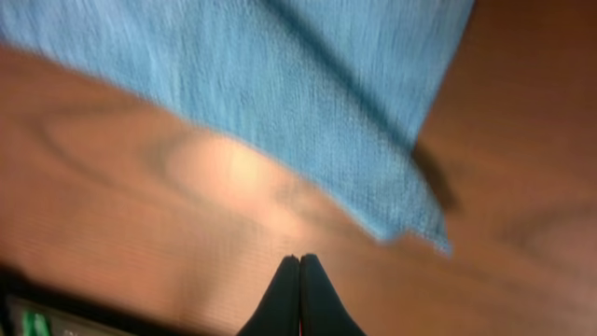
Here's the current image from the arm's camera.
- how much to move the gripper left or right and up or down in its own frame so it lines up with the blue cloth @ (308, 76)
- Move the gripper 0.006 m to the right and 0.048 m up.
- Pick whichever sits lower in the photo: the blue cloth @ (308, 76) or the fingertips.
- In the photo, the fingertips appear lower than the blue cloth @ (308, 76).
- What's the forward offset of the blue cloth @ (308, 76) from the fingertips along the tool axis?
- About 0.098 m, forward only.
